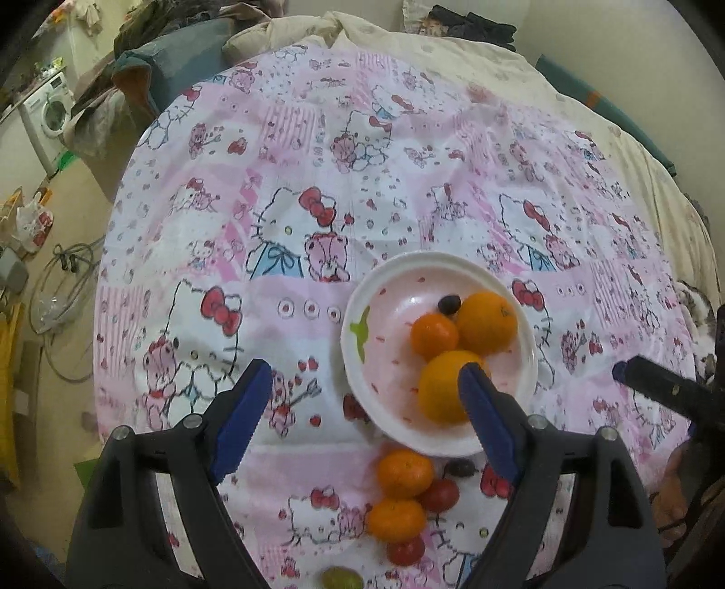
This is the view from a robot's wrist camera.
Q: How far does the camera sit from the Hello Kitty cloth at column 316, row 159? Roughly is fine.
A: It's 357 mm away.
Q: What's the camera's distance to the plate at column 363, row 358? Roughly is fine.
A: The plate at column 363, row 358 sits about 230 mm away.
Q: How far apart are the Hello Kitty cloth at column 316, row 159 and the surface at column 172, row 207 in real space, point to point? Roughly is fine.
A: That's roughly 205 mm.
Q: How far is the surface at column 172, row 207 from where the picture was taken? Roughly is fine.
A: It's roughly 261 mm from the lens.
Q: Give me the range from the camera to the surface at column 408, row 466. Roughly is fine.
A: Approximately 175 mm.
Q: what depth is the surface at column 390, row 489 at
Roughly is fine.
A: Close to 169 mm.
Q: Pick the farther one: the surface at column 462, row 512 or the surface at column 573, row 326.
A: The surface at column 573, row 326 is further away.
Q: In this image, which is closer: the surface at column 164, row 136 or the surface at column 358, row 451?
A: Looks like the surface at column 358, row 451.
